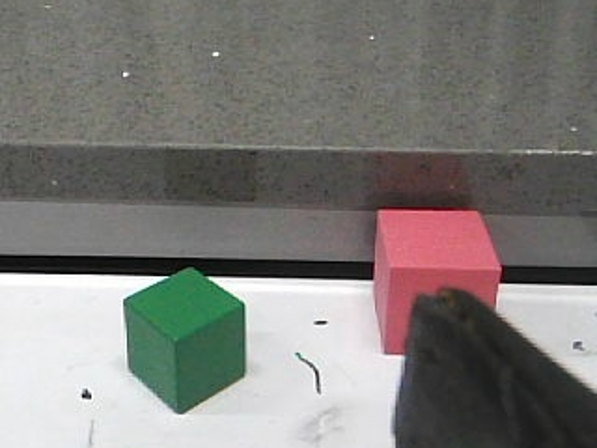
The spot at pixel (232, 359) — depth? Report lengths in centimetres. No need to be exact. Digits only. 50
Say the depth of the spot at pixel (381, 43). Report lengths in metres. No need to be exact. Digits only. 0.70
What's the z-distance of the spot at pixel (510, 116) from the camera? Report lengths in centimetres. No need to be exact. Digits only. 59
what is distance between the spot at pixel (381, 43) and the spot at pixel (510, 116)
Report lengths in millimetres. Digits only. 145
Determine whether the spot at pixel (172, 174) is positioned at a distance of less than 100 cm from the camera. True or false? True.
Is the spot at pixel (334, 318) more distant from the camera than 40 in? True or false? False.
